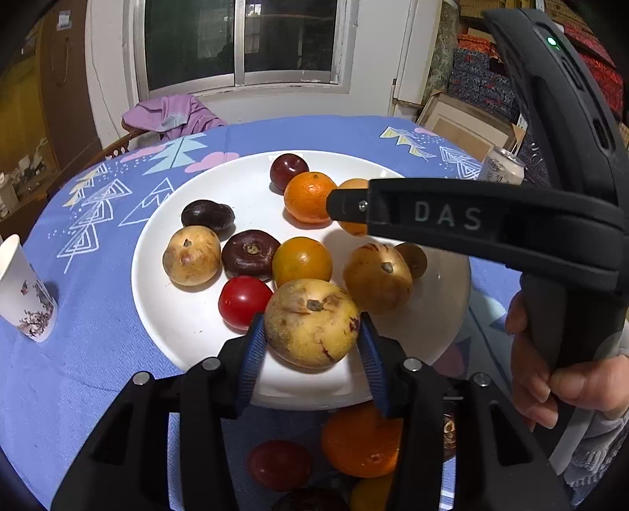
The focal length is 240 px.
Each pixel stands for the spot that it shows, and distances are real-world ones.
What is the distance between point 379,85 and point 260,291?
1469 millimetres

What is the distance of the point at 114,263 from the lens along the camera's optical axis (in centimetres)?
17.6

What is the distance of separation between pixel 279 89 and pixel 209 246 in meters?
1.221

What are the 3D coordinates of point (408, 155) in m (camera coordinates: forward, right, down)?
(0.363, 0.167, -0.178)

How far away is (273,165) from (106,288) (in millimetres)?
199

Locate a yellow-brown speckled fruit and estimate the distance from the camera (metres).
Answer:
(310, 322), 0.105 metres

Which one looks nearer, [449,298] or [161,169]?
[449,298]

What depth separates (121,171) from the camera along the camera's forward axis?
299 millimetres

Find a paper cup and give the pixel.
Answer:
(23, 291)

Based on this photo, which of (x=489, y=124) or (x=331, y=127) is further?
(x=489, y=124)

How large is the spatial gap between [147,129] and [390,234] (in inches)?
41.43

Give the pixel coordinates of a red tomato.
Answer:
(243, 300)

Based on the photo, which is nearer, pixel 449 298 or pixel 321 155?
pixel 449 298

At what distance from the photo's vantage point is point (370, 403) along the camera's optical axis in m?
0.092

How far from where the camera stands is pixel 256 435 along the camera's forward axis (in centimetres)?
10.5

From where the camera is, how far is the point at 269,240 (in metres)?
0.165

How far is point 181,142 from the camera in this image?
0.349m

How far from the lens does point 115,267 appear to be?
0.567 feet

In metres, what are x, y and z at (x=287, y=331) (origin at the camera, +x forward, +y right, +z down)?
(0.105, -0.010, 0.033)

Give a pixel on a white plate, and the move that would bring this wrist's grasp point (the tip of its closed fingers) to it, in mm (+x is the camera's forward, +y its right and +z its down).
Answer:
[189, 314], offset (10, -79, 1)

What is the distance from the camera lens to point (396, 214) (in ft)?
0.224
